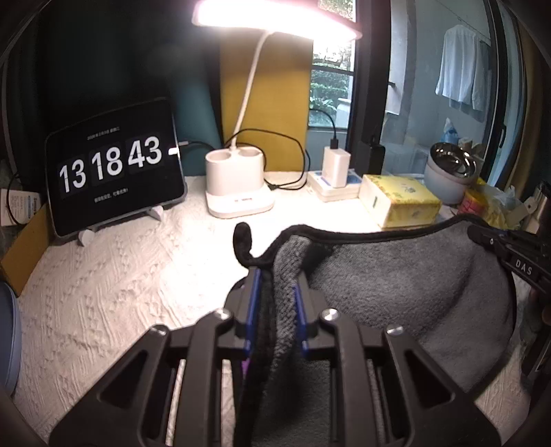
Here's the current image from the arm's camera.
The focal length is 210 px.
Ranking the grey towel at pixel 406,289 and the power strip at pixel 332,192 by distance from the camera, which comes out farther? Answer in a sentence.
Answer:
Looking at the grey towel at pixel 406,289 and the power strip at pixel 332,192, the one further back is the power strip.
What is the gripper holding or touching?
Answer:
A dark grey cloth with black trim
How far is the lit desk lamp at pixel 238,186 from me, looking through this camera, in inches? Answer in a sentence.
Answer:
The depth of the lit desk lamp at pixel 238,186 is 12.7 in.
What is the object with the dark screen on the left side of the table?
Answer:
It is a digital clock display.
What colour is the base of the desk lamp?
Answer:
The base of the lamp is white.
